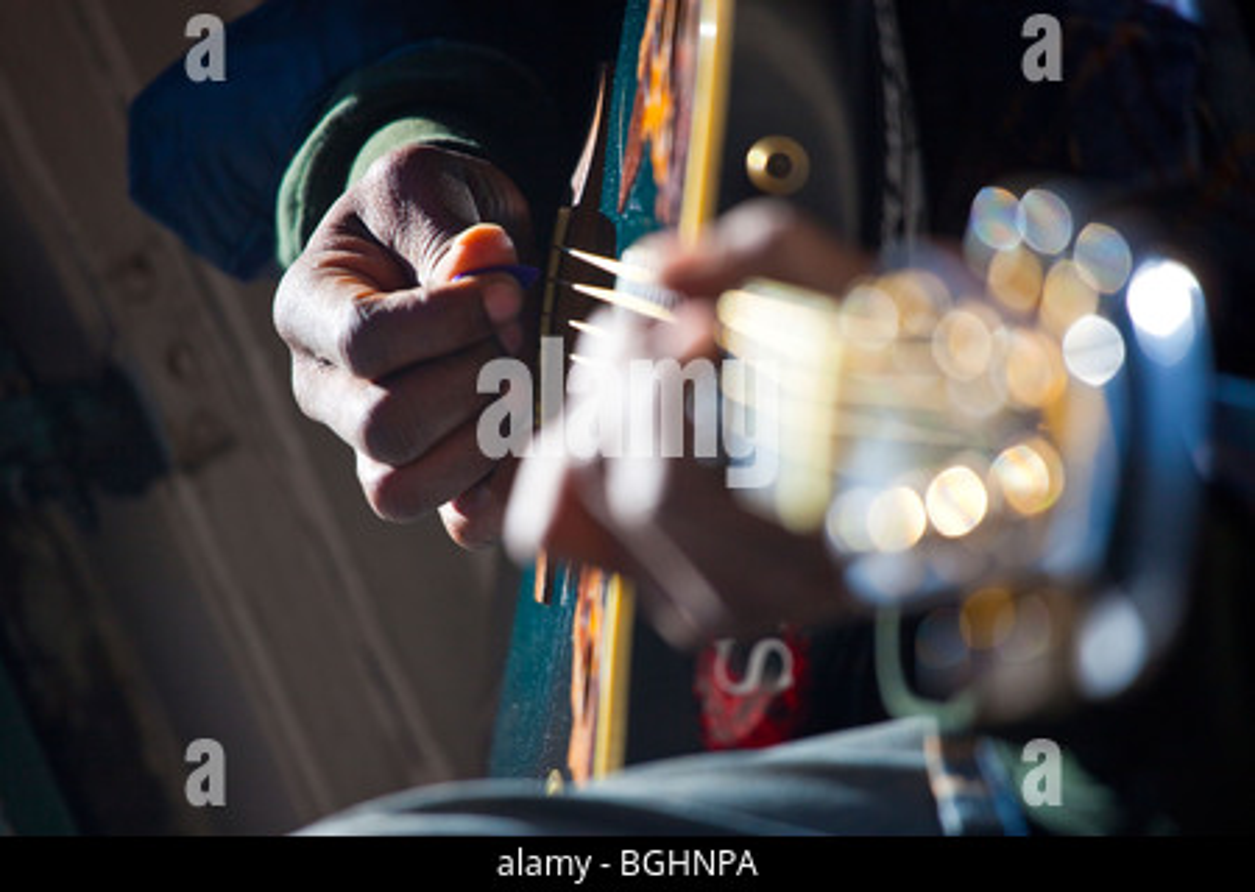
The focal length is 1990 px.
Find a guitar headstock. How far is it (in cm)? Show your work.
Pixel: (988, 452)
Edge pixels: (899, 268), (1111, 692)
Size in the image = √((1111 - 899)² + (692 - 268)²) = 474 px
Real size ≈ 9.2 cm
Depth = focal length × real size / size in the image = 1990 × 9.2 / 474 = 38.6 cm
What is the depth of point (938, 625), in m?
0.414
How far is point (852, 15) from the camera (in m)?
0.537
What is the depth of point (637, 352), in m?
0.408
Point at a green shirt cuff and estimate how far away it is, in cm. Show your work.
Pixel: (422, 115)
Edge pixels: (285, 171), (545, 93)
Size in the image = √((545 - 285)² + (171 - 93)²) = 271 px
Real size ≈ 8.8 cm
Depth = focal length × real size / size in the image = 1990 × 8.8 / 271 = 64.6 cm
